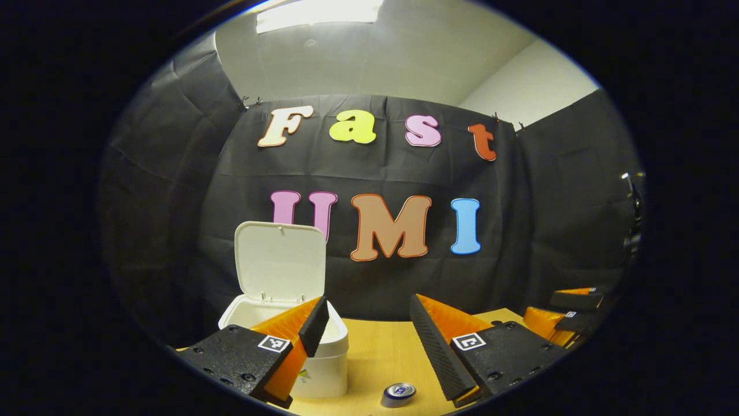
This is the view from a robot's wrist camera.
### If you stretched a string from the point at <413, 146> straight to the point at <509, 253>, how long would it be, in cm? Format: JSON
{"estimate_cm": 73.6}

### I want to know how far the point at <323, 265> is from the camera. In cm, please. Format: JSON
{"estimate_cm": 36.2}

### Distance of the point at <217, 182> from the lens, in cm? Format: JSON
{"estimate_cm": 69.2}

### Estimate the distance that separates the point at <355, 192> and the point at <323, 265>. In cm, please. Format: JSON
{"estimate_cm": 43.2}

